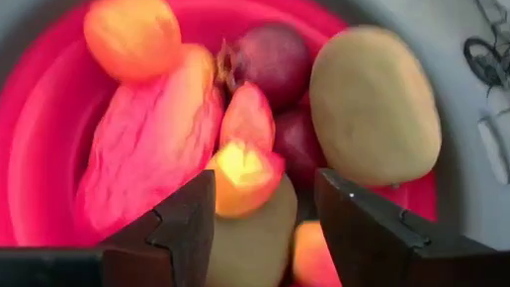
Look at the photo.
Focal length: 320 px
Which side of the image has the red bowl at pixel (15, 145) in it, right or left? left
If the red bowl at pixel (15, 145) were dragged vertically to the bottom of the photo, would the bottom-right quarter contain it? no
